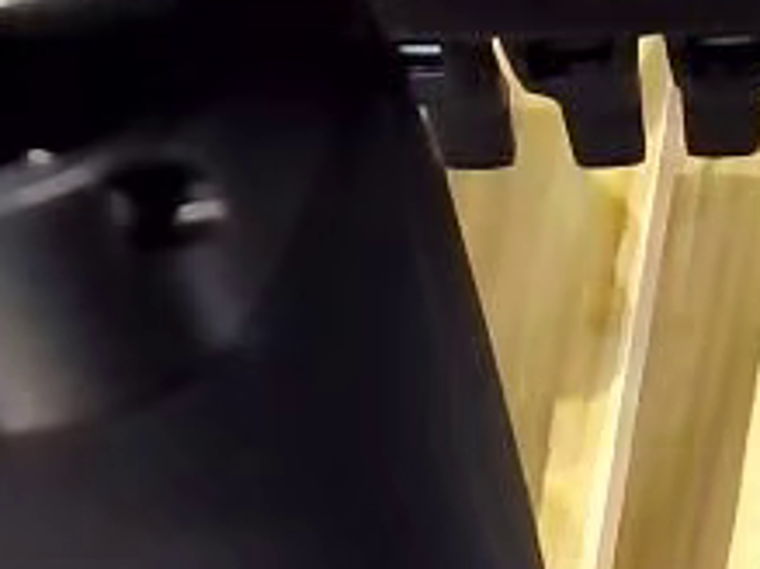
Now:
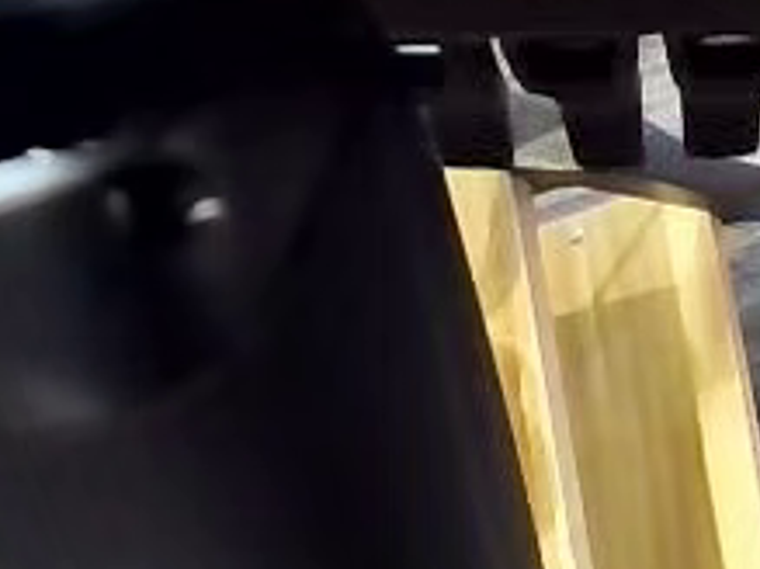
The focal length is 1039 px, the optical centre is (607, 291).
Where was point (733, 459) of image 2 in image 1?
out of view
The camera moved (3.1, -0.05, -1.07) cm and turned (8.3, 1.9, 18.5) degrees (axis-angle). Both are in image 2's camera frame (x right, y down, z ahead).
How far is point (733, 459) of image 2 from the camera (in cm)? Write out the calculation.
In image 1: out of view, so can't triangulate
Estimated depth ≈ 55.1 cm
